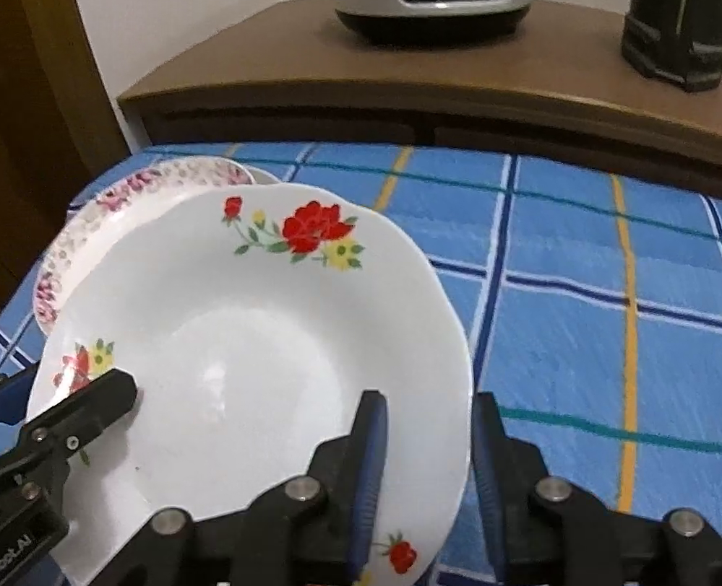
Looking at this photo, what's the depth of the spot at (384, 86)? 0.336 meters
Is distance camera to the spot at (245, 362) smaller than 0.1 meters? Reply YES or NO. NO
Say whether the spot at (427, 558) sits closer to the lens than the spot at (676, 82) does. Reply YES or NO. YES
Based on this photo, what's the distance between the spot at (259, 457) and the spot at (245, 362)? 0.037 meters
Check whether the spot at (683, 102) lies at a greater depth than the spot at (259, 457). Reply YES or NO. YES
distance from camera to the spot at (704, 80)? 0.280 meters
